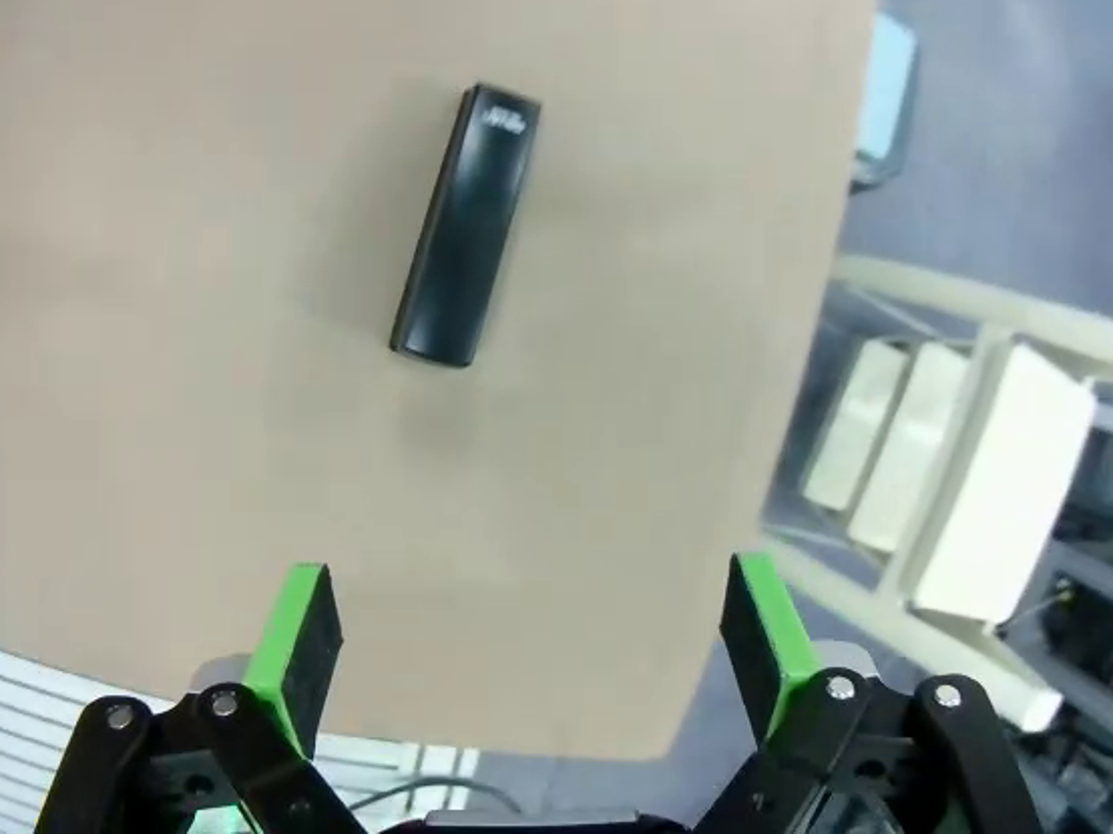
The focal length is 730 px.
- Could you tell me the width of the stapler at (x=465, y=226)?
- 3.1 centimetres.
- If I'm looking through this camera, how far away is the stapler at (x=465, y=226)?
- 26.8 centimetres.
